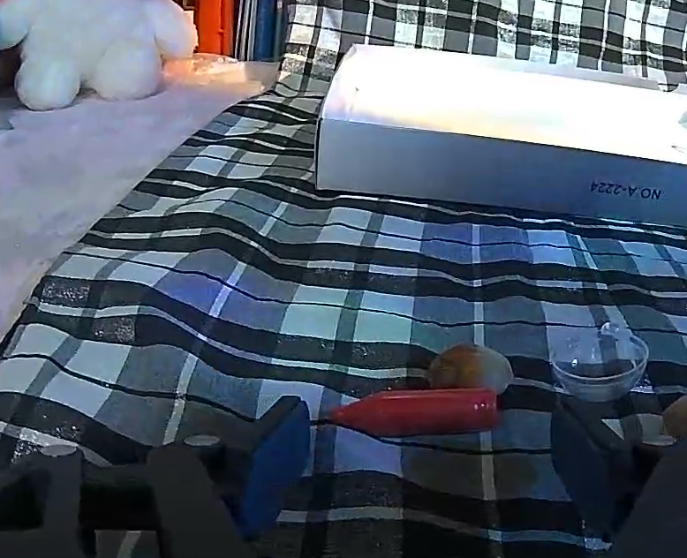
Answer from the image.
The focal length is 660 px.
the spot at [562, 310] depth estimate: 23 cm
distance from camera to the spot at [206, 291]: 22 cm
the spot at [41, 335] ↔ the spot at [642, 525] distance: 18 cm
measured depth of the spot at [642, 525]: 7 cm
the spot at [381, 207] observed depth: 30 cm
